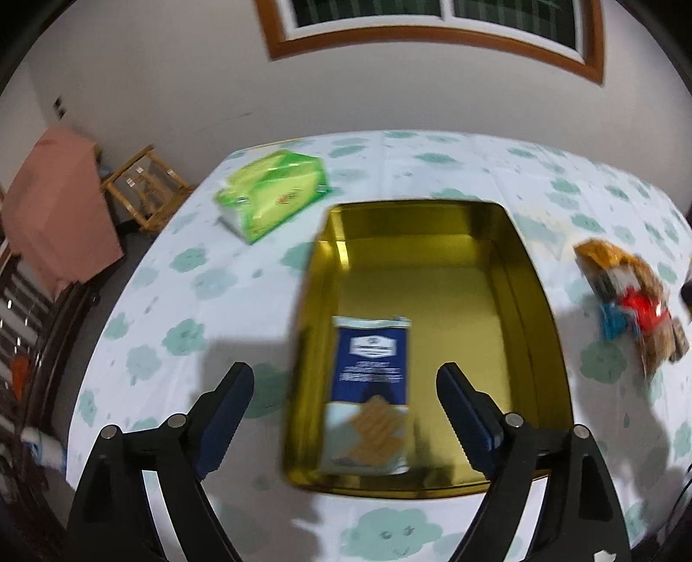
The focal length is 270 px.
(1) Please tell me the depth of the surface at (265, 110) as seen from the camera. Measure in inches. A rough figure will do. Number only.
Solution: 39
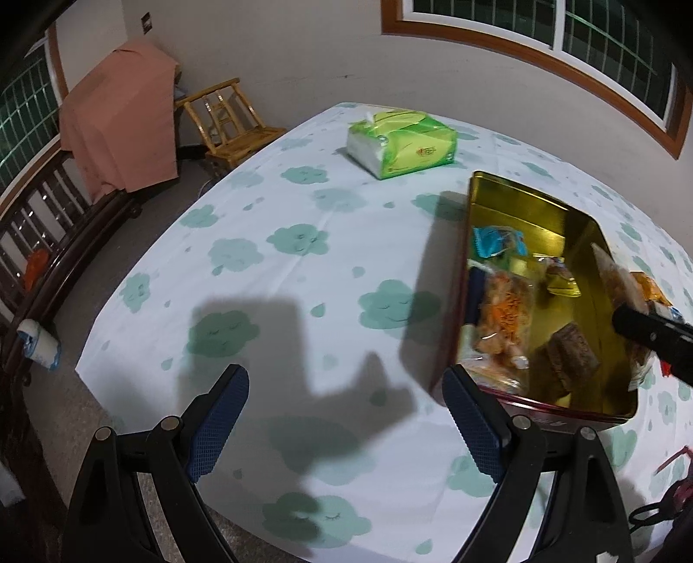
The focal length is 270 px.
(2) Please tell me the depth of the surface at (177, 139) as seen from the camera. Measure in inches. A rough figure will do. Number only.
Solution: 69
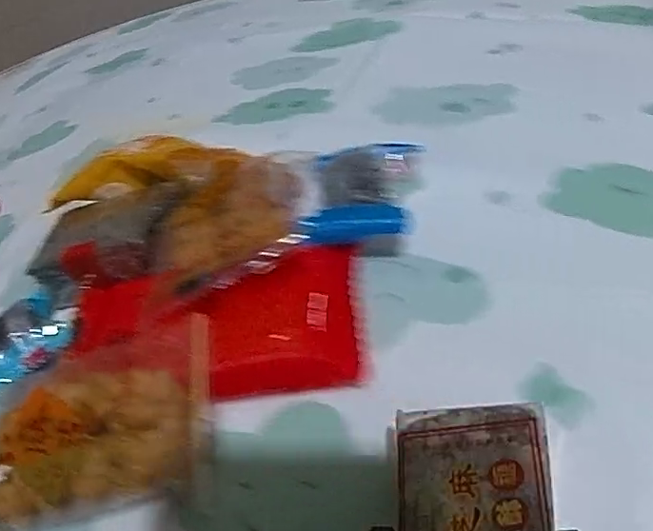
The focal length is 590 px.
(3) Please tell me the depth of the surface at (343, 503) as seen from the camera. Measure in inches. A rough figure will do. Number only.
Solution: 5
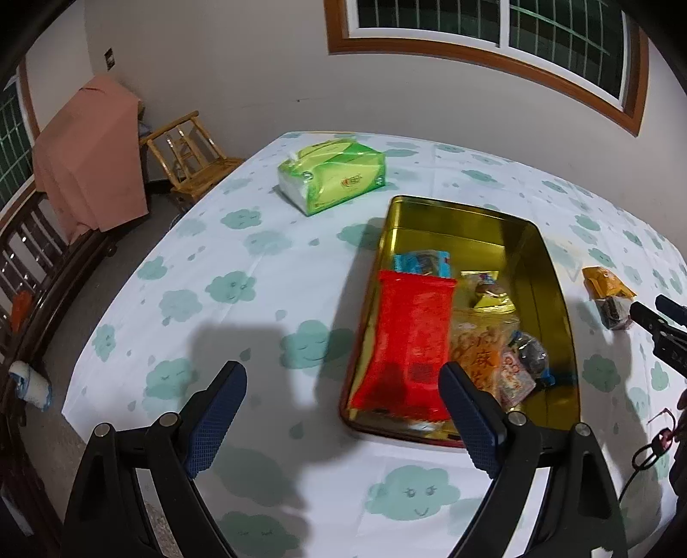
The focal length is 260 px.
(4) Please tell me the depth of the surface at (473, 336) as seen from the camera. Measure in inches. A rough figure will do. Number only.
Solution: 7
